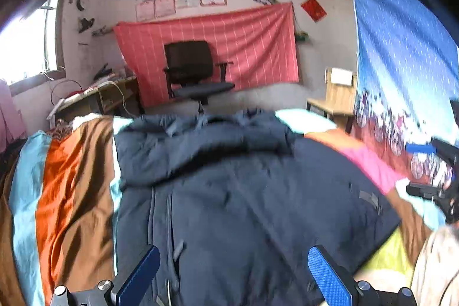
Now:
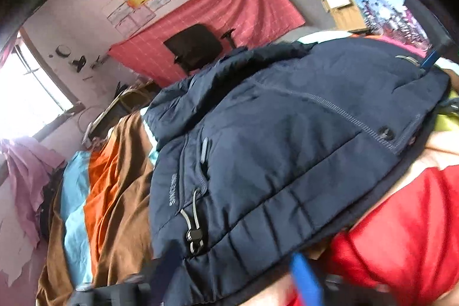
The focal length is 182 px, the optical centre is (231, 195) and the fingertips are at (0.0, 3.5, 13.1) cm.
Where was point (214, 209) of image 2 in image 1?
out of view
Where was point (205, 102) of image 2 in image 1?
[180, 169]
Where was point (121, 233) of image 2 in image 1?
[83, 276]
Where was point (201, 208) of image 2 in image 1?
[174, 302]
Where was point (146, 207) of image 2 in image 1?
[108, 259]
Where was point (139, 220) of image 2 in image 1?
[102, 271]
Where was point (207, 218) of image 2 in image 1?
out of view
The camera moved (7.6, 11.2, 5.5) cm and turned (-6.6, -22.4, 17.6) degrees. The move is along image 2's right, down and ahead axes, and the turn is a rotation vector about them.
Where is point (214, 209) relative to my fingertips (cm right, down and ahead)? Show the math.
Same point in image 1: out of view, so can't triangulate
Depth by eye ≈ 13.7 cm
Right of the camera = (x - centre x) · depth / focal length = (214 - 231) · 13.7 / 182 = -1.3 cm
Down from the camera = (y - centre y) · depth / focal length = (209 - 195) · 13.7 / 182 = 1.1 cm
From the fingertips = (right, down, depth) - fingertips = (-1.3, 1.1, 13.7) - (0.0, 3.5, 13.1) = (-1.3, -2.4, 0.6) cm
Between the fingers? no
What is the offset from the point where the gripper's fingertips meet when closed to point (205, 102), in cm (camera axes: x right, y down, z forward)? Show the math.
Same point in image 1: (180, 169)
Lens distortion: too large to triangulate
Depth by eye ≈ 29.6 cm
Right of the camera ≈ -4.8 cm
Down from the camera ≈ -16.9 cm
From the fingertips = (right, down, depth) - fingertips = (-4.8, -16.9, 29.6) - (0.0, 3.5, 13.1) = (-4.8, -20.4, 16.5) cm
Between the fingers? no
